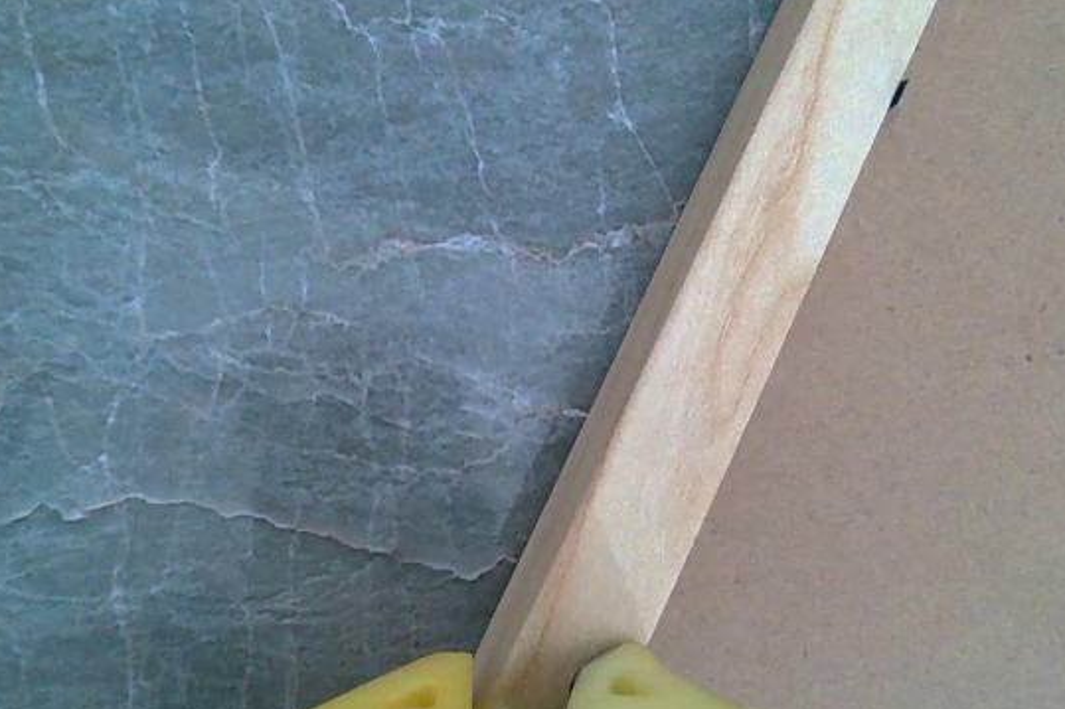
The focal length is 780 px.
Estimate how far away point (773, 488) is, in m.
0.108
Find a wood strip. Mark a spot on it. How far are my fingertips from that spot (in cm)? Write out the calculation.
Where the fingertips would meet: at (527, 694), depth ≈ 9.4 cm
Wood strip: at (613, 538), depth ≈ 9.2 cm
Forward = object depth − fingertip depth = 9.2 − 9.4 = -0.2 cm
Right of the fingertips ≈ 1.0 cm
Down from the fingertips ≈ -1.9 cm
Distance = √(forward² + right² + down²) = √((-0.2)² + 1.0² + (-1.9)²) = 2.2 cm
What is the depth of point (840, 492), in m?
0.110
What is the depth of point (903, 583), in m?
0.112
